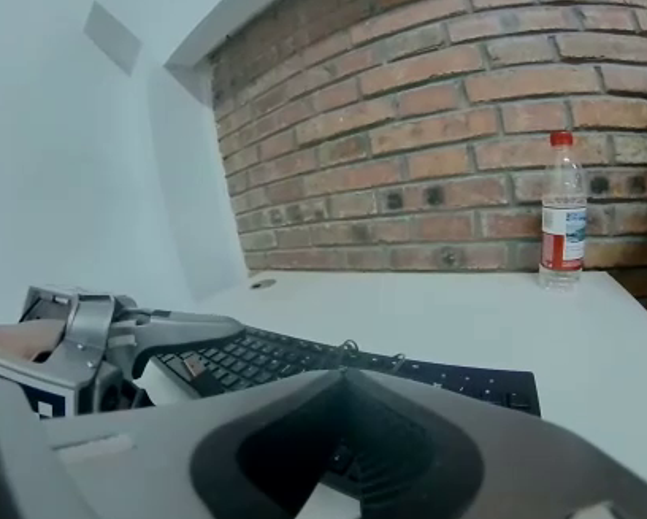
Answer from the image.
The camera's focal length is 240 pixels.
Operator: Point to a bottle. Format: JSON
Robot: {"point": [565, 211]}
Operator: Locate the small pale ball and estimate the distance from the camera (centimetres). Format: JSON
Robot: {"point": null, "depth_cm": null}
